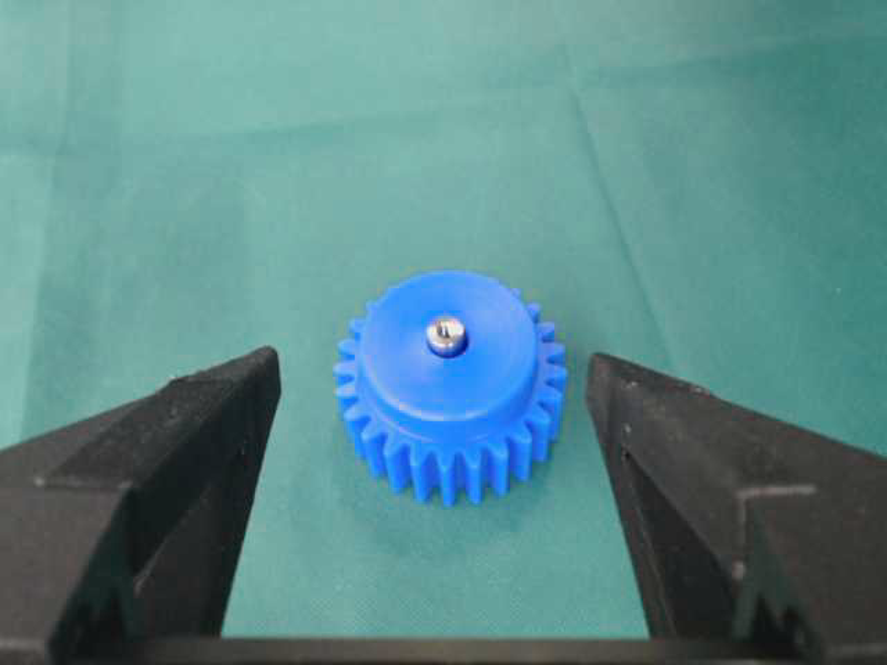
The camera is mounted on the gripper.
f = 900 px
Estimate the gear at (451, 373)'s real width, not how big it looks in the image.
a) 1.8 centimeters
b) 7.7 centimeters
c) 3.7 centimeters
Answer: b)
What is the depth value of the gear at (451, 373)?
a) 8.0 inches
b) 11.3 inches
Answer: b)
